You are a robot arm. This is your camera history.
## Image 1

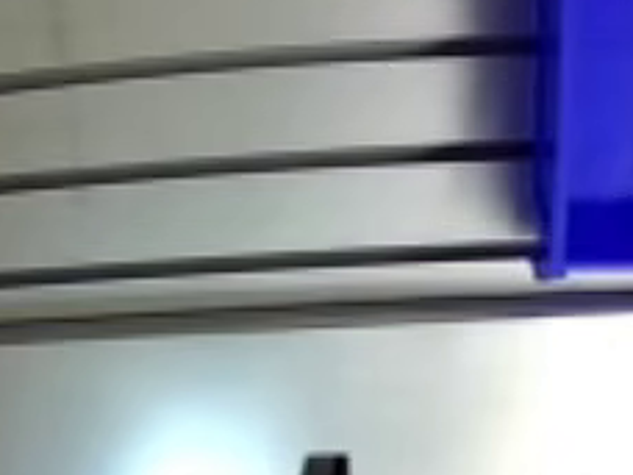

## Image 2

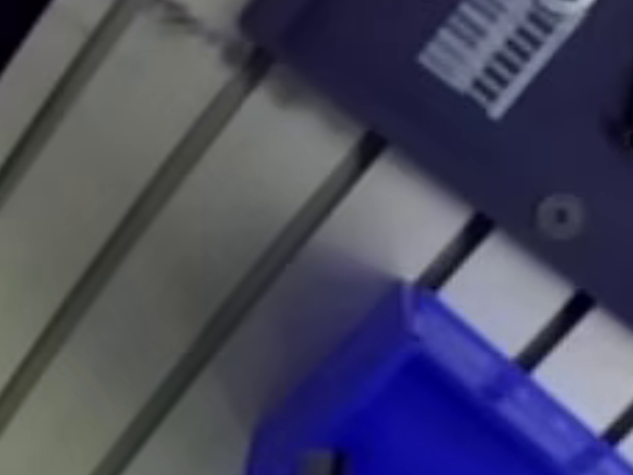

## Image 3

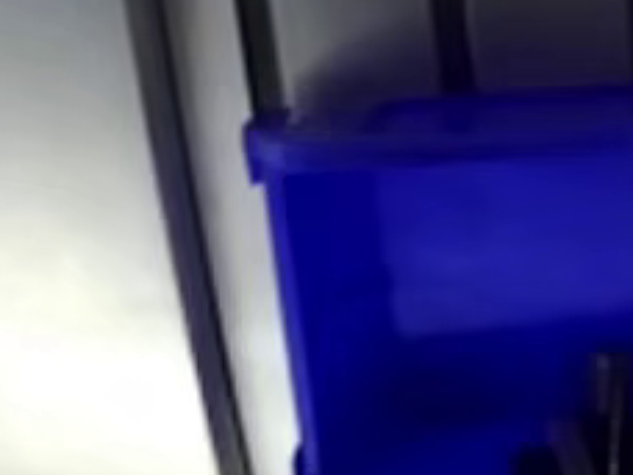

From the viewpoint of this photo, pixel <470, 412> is 29 centimeters away.
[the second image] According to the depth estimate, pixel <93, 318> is 41 centimeters from the camera.
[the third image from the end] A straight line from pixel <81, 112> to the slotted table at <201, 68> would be 6 centimeters long.
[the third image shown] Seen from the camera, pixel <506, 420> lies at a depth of 28 centimeters.
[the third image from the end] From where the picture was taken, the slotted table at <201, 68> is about 49 centimeters away.
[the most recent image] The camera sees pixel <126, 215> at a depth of 28 centimeters.
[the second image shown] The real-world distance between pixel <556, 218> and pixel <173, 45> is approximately 15 centimeters.
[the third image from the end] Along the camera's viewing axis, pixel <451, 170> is 49 centimeters out.
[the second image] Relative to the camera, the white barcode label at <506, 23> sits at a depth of 36 centimeters.
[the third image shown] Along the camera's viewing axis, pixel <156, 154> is 27 centimeters out.
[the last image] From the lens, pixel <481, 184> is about 28 centimeters away.
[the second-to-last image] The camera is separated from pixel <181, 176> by 39 centimeters.
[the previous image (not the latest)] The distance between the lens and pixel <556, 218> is 38 centimeters.
